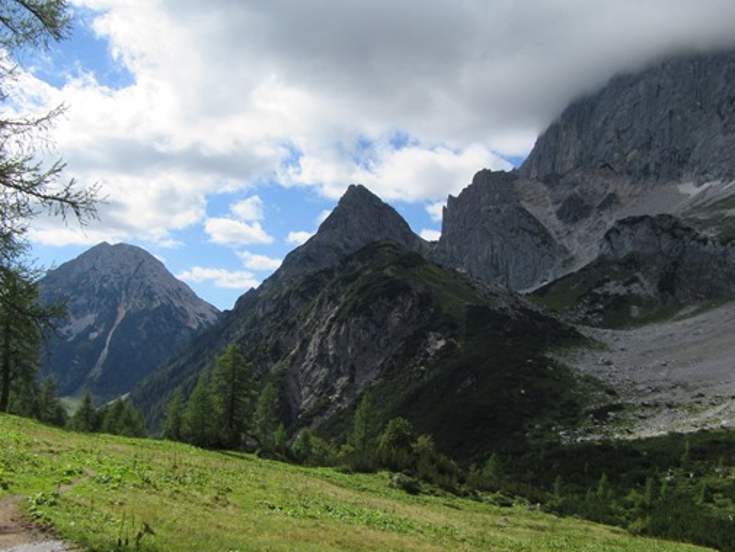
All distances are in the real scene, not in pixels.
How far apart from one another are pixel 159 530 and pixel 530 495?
57702 millimetres

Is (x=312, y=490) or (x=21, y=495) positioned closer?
(x=21, y=495)

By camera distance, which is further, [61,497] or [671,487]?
[671,487]

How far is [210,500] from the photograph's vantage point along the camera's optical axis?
22891mm

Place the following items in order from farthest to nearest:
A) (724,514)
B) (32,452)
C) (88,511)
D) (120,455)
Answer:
(724,514), (120,455), (32,452), (88,511)

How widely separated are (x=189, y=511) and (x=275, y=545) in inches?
153

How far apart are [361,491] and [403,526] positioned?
14.4m

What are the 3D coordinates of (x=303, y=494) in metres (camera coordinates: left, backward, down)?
(3.63, -31.62, 12.02)

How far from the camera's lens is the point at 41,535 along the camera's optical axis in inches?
506

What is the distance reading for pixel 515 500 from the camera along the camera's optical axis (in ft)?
193

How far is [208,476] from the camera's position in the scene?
94.8 ft

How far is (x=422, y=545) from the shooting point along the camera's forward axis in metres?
24.6

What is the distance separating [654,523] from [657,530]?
137 cm

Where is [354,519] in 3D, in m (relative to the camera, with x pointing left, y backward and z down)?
(0.72, -27.84, 11.68)

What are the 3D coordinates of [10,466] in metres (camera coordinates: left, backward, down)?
(12.40, -19.04, 6.62)

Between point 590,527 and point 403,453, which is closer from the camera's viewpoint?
point 590,527

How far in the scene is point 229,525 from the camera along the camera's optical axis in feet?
61.5

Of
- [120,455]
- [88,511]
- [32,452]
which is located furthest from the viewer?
[120,455]

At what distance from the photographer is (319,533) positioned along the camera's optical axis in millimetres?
21486

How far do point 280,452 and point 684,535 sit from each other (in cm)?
3841

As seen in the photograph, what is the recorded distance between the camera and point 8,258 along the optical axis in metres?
12.5

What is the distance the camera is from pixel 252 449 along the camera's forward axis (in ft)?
213

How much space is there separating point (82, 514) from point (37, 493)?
259 cm
